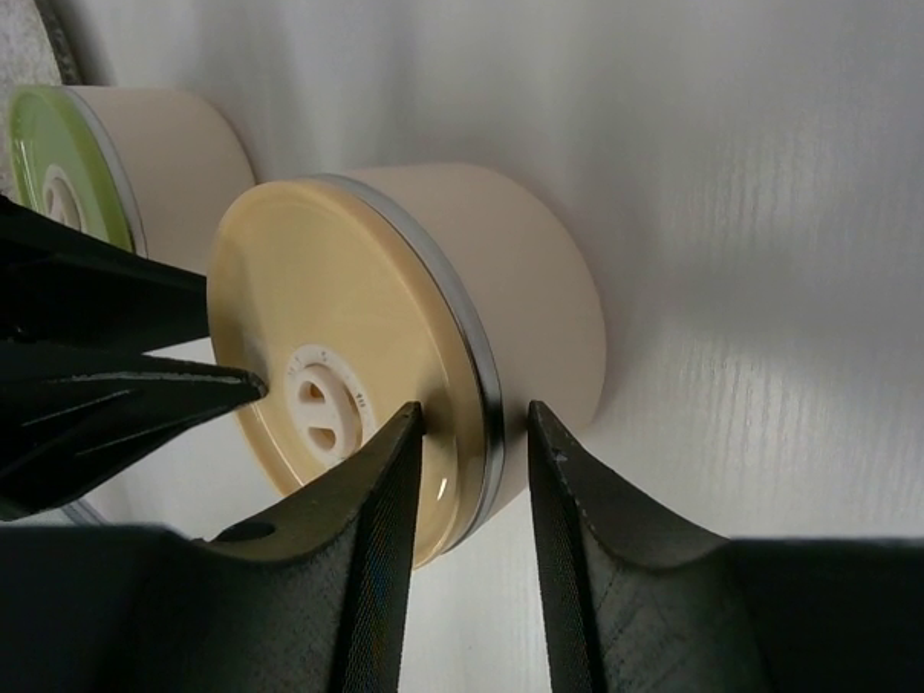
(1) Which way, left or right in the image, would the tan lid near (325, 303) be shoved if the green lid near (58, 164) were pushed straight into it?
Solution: Right.
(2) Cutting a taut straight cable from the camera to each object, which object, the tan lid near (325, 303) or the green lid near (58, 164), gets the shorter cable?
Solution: The tan lid.
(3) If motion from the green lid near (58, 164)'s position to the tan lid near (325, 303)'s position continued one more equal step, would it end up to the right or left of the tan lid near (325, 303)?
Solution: Right.
